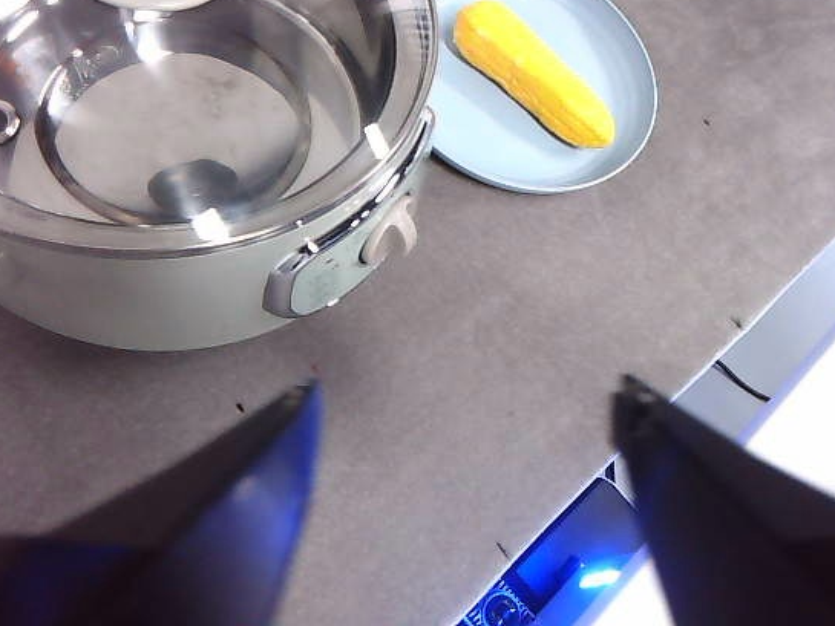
Query: Which vertical edge of the frame is the closest one to the lid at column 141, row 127, right or left?
Result: Left.
Query: Once the image is turned upside down by a half-turn rotation, is the lid on the left or right of the corn?
Result: Right.
